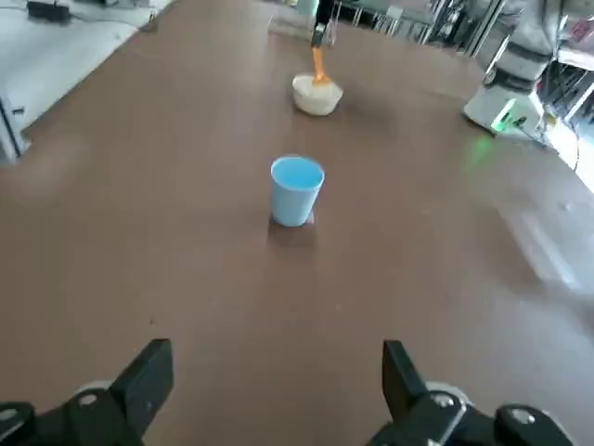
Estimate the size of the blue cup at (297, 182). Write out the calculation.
True size ≈ 10.4 cm
Opposite edges: (297, 156), (297, 226)
Apparent size = 226 - 156 = 70 px
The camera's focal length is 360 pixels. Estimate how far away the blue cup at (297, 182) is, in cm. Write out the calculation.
Distance = focal length · true size / apparent size = 360 · 10.4 / 70 = 53.5 cm
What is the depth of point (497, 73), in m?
0.922
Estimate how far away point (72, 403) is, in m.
0.095
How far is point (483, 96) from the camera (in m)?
0.967
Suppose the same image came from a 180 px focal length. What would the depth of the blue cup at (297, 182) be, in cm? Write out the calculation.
Distance = focal length · true size / apparent size = 180 · 10.4 / 70 = 26.7 cm
